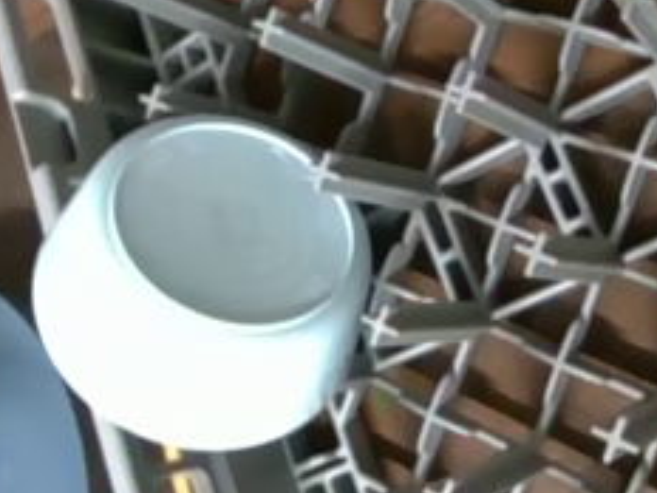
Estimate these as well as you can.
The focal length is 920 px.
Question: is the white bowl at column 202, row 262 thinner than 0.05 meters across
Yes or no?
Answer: no

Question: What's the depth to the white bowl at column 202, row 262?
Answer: around 0.286 meters

